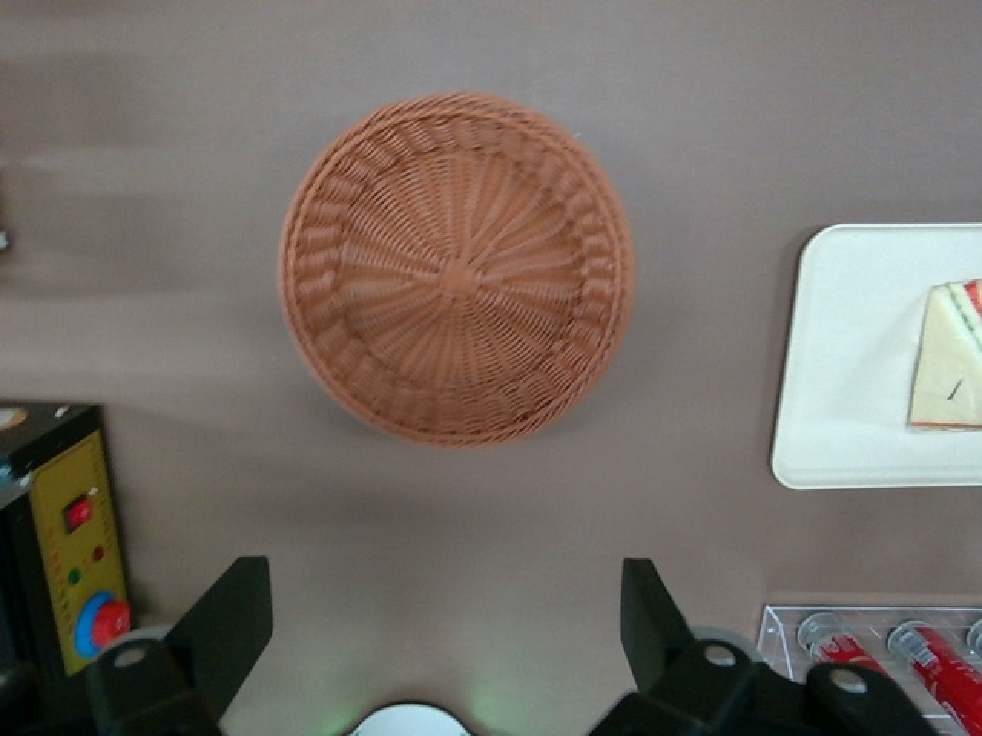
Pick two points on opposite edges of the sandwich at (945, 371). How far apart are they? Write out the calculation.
Real span ≈ 13.5 cm
Opposite edges: (945, 284), (945, 428)
Apparent span = 428 − 284 = 144 px
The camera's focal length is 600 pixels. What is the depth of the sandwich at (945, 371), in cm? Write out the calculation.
Distance from the camera = focal length × real span ÷ apparent span = 600 × 13.5 ÷ 144 = 56.2 cm
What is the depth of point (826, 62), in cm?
49.7
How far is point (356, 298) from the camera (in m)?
0.539
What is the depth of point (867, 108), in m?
0.509
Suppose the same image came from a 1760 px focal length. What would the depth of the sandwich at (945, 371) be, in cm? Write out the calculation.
Distance from the camera = focal length × real span ÷ apparent span = 1760 × 13.5 ÷ 144 = 165.0 cm
